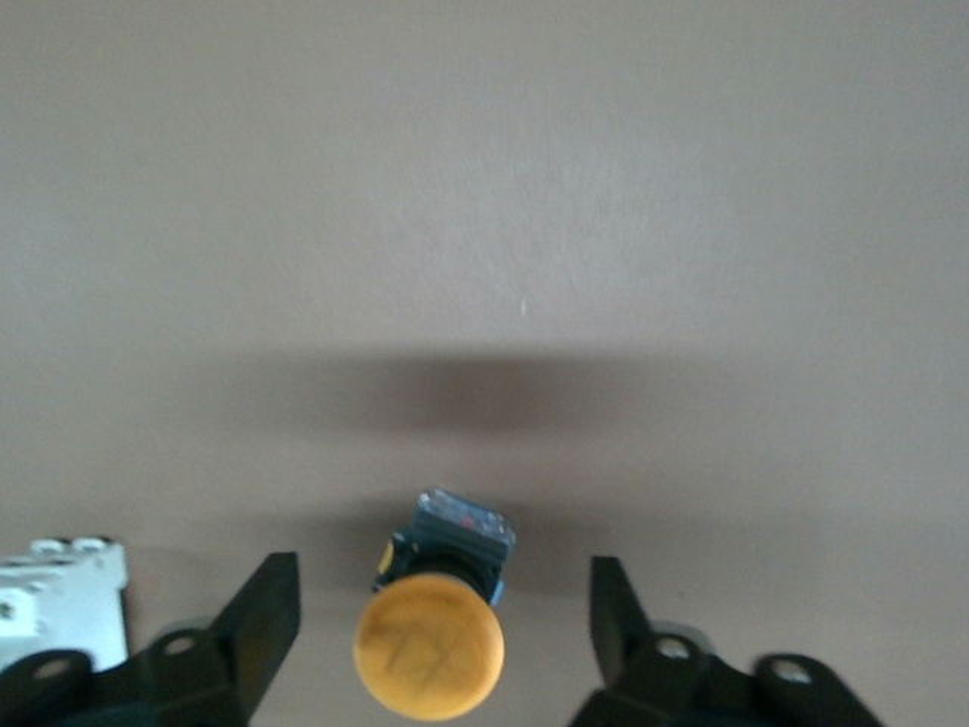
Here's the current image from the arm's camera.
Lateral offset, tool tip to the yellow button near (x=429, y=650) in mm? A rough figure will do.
left 4 millimeters

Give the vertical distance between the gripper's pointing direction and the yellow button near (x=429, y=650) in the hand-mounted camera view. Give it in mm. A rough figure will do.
down 9 millimeters

